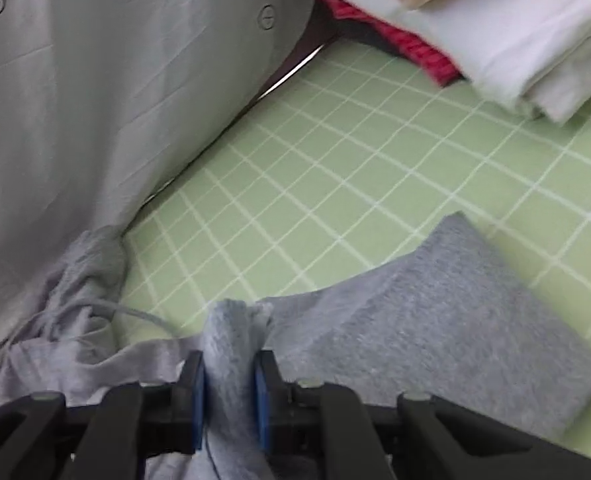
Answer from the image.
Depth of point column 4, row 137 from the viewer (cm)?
approximately 41.7cm
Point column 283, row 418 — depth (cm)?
approximately 9.1cm
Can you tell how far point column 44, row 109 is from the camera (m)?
approximately 0.424m
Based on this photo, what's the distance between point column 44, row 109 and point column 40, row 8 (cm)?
approximately 10.2cm
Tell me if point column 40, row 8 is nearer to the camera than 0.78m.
yep
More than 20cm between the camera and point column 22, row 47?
yep
